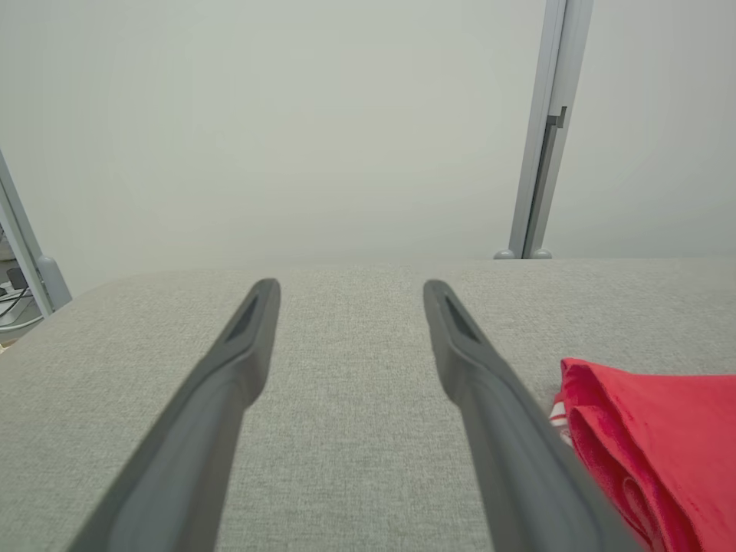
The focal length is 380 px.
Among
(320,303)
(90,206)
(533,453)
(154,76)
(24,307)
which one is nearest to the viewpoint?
(533,453)

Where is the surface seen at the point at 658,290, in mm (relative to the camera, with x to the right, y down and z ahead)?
(283, 15, 365)

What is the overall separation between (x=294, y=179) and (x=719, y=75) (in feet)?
2.431

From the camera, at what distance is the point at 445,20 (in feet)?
1.861

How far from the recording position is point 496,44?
22.89 inches

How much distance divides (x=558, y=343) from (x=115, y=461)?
313mm

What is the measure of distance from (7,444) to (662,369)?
17.73 inches

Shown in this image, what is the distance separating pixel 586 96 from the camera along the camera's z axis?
61.4 cm

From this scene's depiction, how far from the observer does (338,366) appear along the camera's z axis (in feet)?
0.936

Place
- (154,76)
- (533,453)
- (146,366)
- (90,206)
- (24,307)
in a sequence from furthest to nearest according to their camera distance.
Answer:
(24,307) > (90,206) > (154,76) > (146,366) > (533,453)

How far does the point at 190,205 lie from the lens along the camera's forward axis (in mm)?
732

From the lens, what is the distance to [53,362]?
0.312 metres

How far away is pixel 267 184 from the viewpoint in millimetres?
704

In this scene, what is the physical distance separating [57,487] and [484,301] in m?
0.339

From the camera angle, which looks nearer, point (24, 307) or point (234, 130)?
point (234, 130)

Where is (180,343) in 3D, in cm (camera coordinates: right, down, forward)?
(-16.0, 5.8, 31.9)

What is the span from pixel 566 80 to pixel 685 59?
0.626 feet

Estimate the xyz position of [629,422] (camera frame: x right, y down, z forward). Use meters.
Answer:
(0.131, 0.074, 0.189)

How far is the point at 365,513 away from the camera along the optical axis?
0.633 feet

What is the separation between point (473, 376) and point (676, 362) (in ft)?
0.930

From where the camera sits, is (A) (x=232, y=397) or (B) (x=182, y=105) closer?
(A) (x=232, y=397)

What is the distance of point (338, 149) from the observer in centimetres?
66.8

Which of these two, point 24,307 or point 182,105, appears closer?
point 182,105
